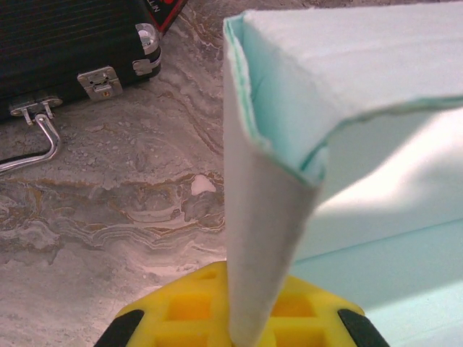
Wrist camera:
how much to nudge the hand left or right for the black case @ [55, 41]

left by 0.125 m

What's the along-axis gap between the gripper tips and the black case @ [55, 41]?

0.140 m

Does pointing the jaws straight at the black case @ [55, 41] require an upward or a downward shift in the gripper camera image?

up

